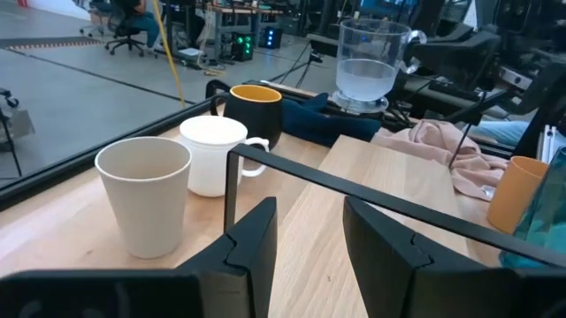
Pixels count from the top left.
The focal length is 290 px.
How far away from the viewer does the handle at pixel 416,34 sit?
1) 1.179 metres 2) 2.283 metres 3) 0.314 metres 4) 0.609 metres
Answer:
3
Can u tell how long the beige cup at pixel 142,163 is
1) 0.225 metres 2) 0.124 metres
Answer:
2
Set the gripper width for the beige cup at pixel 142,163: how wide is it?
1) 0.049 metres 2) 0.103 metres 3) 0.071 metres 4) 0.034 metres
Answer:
3
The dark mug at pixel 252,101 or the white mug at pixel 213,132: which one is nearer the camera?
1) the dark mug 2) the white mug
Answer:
2
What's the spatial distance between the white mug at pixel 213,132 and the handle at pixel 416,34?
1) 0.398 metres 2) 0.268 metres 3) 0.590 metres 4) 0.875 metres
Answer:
2
